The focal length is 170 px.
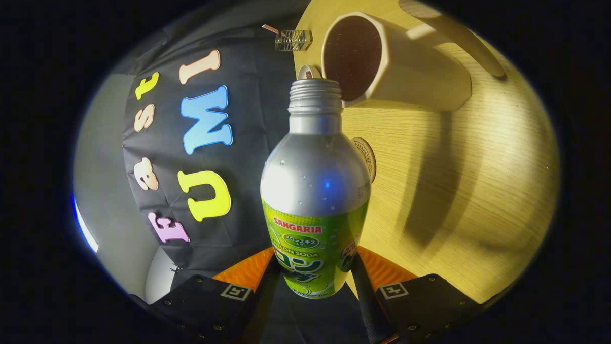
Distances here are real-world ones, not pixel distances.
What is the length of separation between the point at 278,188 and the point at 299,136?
3.1 centimetres

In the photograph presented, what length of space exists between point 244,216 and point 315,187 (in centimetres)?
85.3

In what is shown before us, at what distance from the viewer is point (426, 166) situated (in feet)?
0.569

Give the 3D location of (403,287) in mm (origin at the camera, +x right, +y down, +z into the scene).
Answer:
(51, 70, 55)

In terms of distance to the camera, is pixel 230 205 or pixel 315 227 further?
pixel 230 205

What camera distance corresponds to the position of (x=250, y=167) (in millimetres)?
770

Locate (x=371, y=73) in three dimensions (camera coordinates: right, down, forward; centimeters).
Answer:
(6.2, -11.2, 12.5)

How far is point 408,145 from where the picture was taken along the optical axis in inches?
7.78

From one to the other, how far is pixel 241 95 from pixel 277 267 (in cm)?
82.3

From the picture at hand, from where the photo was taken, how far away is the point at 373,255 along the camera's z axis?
10.9 cm

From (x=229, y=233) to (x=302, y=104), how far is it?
961 millimetres

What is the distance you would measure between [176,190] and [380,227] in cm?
101.0

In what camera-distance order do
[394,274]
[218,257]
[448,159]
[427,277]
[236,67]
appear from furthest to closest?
[218,257] → [236,67] → [448,159] → [394,274] → [427,277]

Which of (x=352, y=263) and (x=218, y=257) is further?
(x=218, y=257)

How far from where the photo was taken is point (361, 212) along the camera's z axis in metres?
0.083

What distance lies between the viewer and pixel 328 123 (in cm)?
7.9

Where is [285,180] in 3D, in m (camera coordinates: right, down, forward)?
(-0.009, 0.005, 0.075)

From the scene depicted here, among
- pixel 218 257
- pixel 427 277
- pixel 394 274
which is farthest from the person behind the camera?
pixel 218 257

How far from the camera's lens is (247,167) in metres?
0.769

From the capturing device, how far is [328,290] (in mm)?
108

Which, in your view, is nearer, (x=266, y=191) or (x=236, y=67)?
(x=266, y=191)

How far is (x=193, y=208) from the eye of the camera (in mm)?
772

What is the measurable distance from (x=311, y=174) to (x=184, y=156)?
926 millimetres
